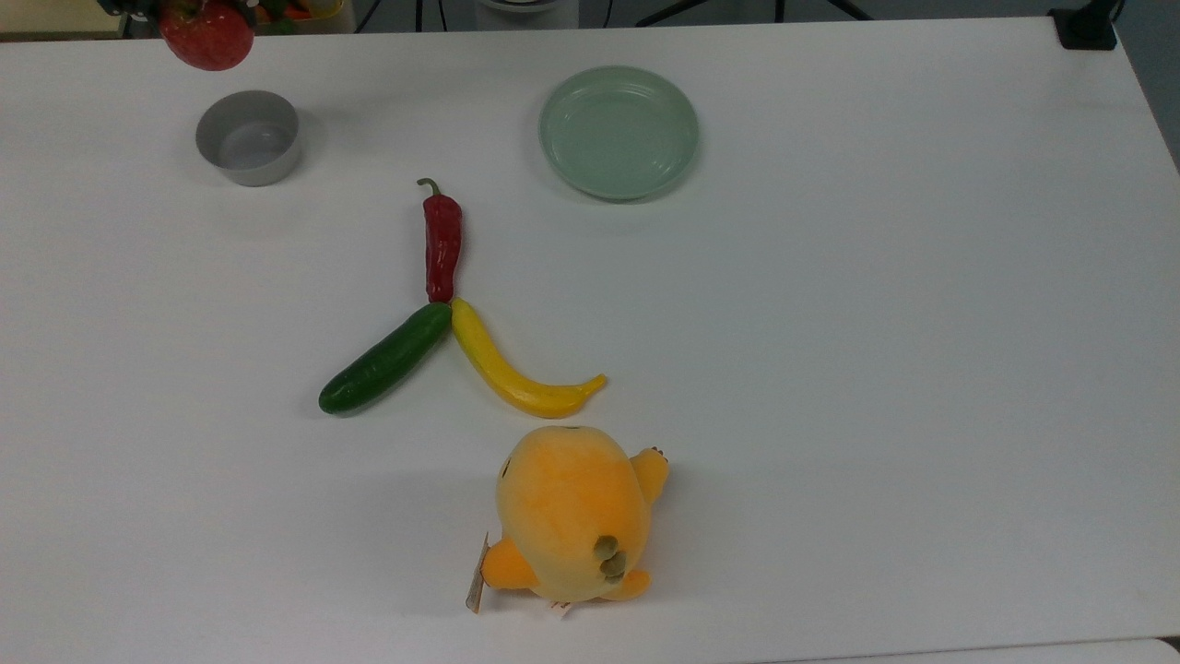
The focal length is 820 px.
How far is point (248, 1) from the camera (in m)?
0.747
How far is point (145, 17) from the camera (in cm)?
73.4
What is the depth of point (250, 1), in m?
0.747
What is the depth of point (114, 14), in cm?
71.8
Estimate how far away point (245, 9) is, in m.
0.752
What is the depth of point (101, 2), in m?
0.704
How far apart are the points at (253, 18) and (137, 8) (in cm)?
9.6
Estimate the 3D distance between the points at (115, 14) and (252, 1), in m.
0.113
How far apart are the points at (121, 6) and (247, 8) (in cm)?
10.3
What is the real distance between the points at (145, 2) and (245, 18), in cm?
8.4
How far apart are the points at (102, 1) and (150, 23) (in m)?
0.045
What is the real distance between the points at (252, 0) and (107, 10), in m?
0.119
